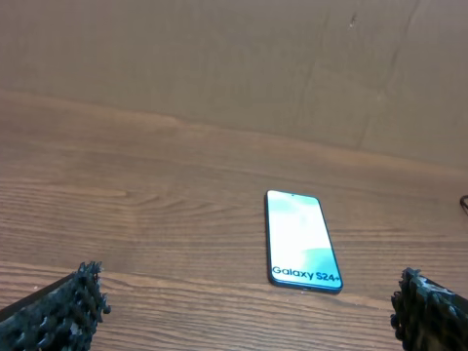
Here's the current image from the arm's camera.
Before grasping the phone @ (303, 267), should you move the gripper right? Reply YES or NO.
YES

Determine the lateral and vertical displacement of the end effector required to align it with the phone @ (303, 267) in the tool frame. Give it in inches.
2.0 in right, then 6.0 in down

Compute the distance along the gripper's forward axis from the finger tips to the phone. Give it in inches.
about 7.0 in

